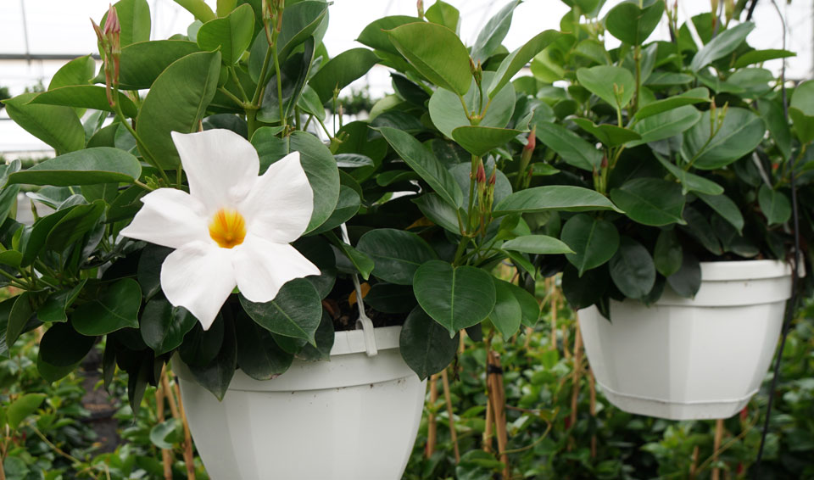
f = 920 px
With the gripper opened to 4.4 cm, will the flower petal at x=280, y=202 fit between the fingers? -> yep
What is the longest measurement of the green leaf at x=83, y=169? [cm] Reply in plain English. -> Measured end to end, the green leaf at x=83, y=169 is approximately 6.8 cm.
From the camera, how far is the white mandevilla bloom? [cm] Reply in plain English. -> Relative to the camera, the white mandevilla bloom sits at a depth of 44.6 cm.
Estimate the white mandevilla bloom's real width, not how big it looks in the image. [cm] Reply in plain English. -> The breadth of the white mandevilla bloom is about 8.7 cm.
